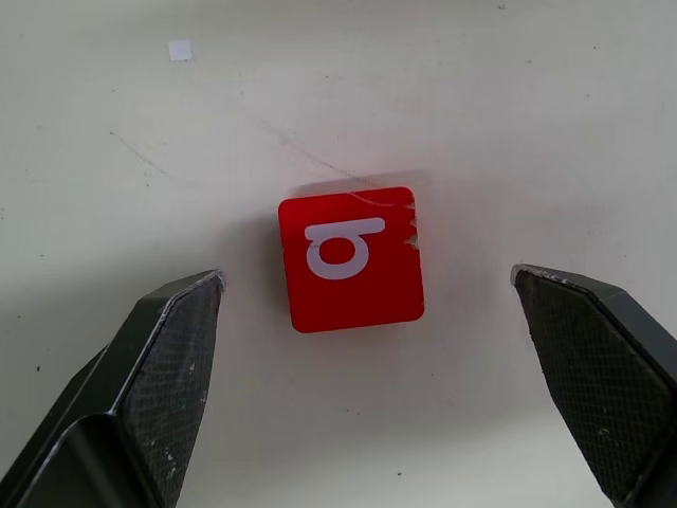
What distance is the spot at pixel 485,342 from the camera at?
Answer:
Depth: 101 mm.
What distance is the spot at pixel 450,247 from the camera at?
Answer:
Depth: 101 mm.
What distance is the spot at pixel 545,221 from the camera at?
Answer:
Depth: 102 mm.
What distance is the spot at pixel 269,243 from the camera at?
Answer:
Depth: 101 mm.
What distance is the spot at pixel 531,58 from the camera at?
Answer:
Depth: 101 mm.
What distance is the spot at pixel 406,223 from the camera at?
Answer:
Depth: 94 mm.
